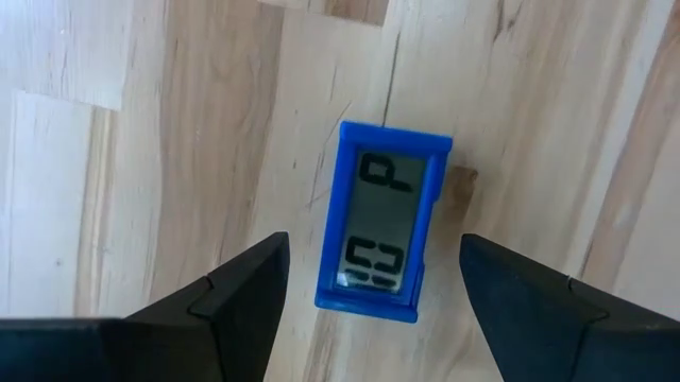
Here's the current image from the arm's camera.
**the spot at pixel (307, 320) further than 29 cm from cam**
no

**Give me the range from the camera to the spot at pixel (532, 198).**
13.1 cm

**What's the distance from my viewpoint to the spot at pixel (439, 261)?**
13.4 cm

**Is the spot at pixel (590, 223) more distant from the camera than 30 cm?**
no

